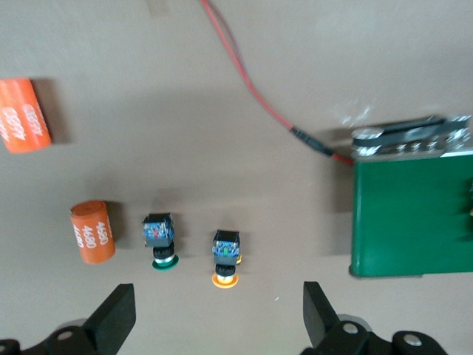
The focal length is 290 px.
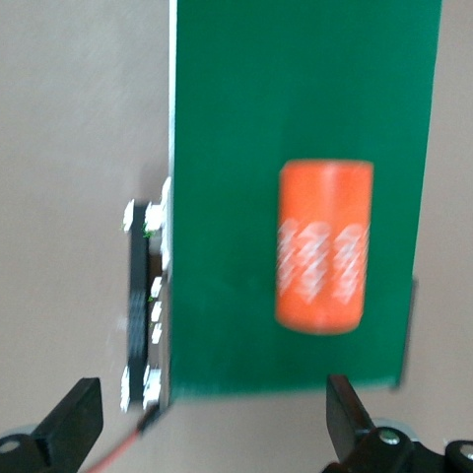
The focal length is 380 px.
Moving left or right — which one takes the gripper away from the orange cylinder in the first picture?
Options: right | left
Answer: right
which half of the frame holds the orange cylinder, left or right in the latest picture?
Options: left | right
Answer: right
